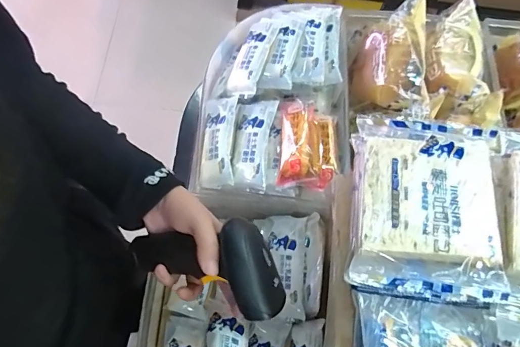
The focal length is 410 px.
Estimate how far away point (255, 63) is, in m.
0.528
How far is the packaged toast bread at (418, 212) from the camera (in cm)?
32.3
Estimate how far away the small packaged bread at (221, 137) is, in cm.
51.0
